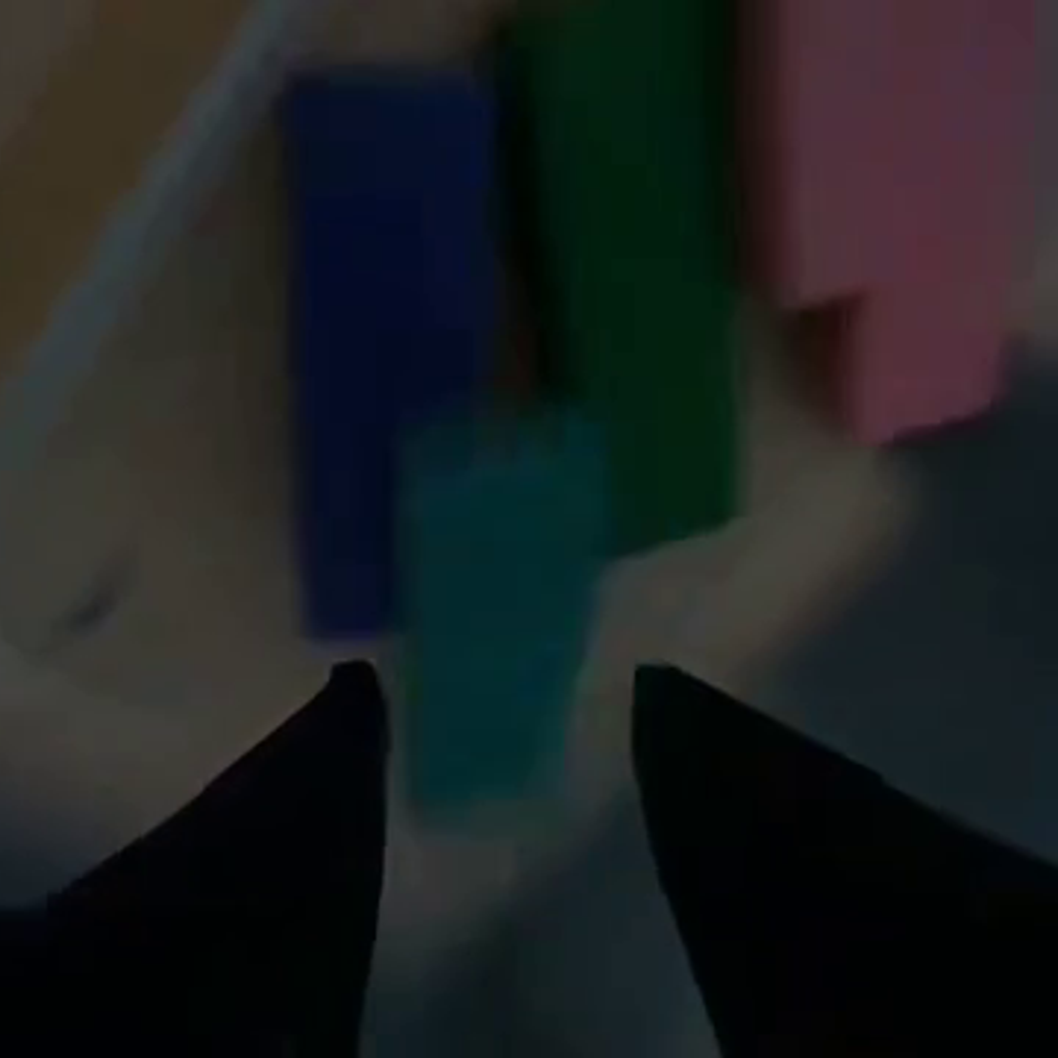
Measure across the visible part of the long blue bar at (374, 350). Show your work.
Actual size ≈ 2.6 cm
Edges: (288, 353), (491, 348)
Apparent size = √((491 - 288)² + (353 - 348)²) = 203 px
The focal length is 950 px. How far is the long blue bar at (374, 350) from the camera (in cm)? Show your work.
Distance from the camera = focal length · actual size / apparent size = 950 · 2.6 / 203 = 12.2 cm
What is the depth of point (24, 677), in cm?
15.2
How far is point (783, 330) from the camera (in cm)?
14.4
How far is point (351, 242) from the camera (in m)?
0.118
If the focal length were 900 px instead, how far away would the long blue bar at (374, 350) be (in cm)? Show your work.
Distance from the camera = focal length · actual size / apparent size = 900 · 2.6 / 203 = 11.5 cm
